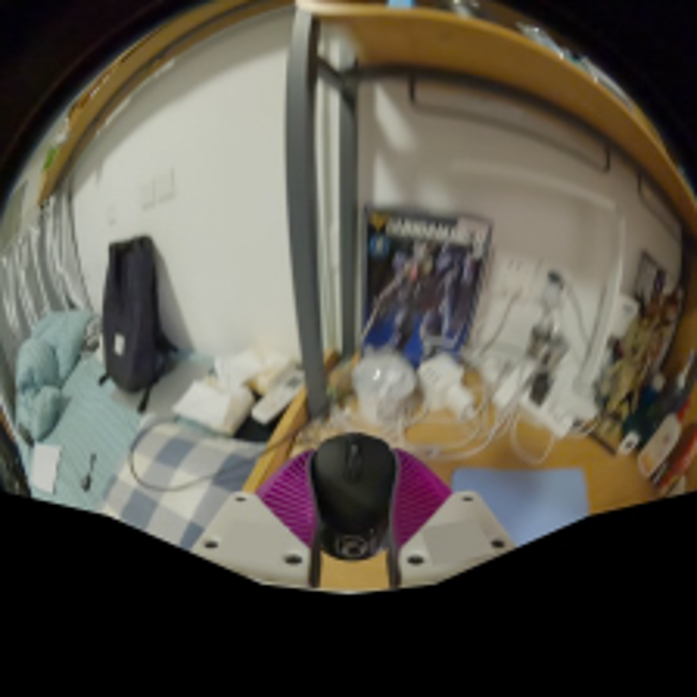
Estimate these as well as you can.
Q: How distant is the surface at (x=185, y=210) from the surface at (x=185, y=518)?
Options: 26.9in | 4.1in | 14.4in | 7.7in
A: 26.9in
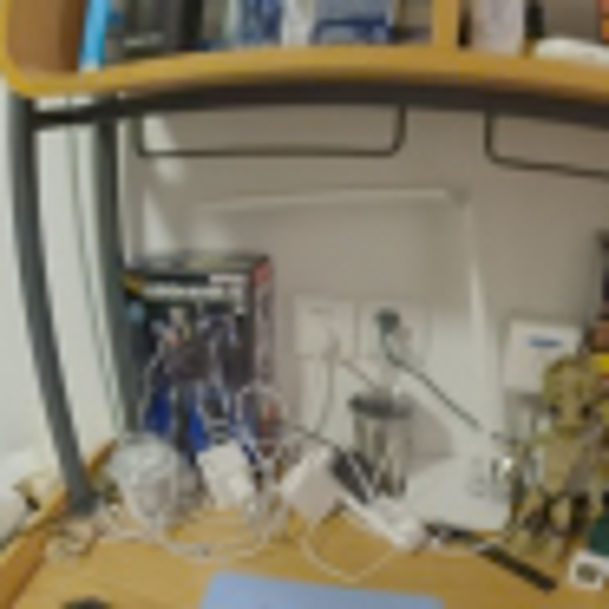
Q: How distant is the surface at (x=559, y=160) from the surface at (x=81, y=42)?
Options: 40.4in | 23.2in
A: 23.2in
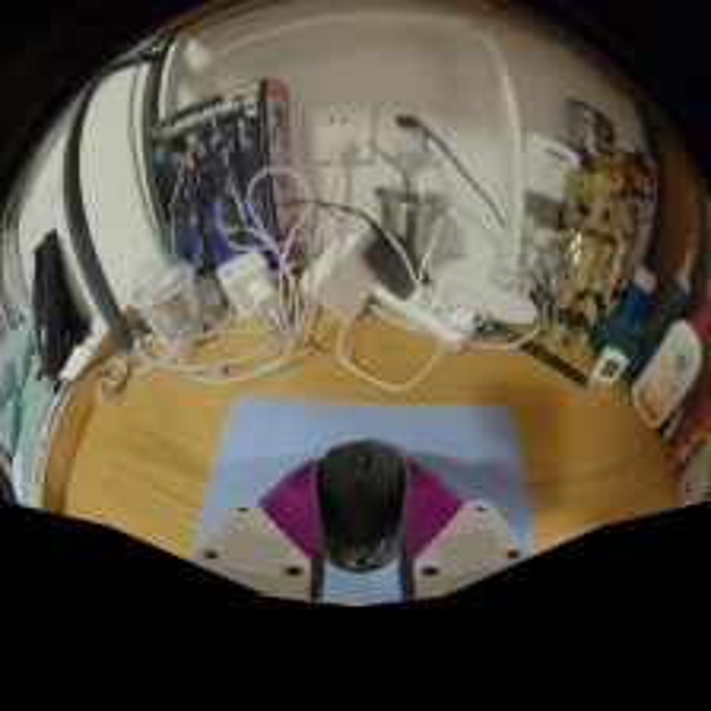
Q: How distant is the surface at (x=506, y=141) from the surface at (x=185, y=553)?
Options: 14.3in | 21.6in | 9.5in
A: 21.6in
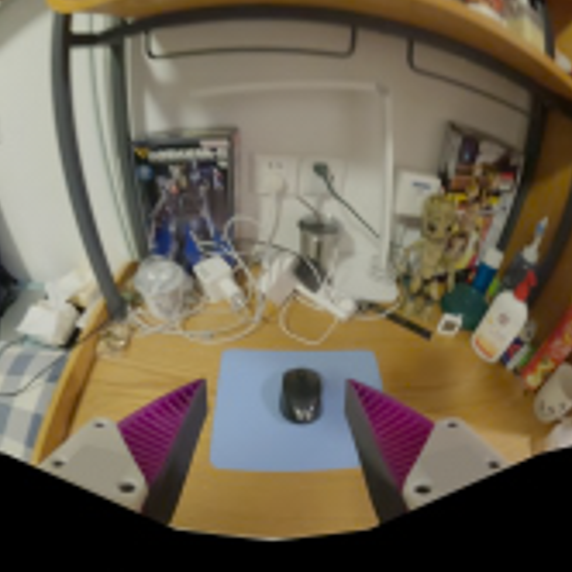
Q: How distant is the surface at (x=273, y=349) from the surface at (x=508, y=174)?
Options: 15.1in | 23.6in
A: 23.6in
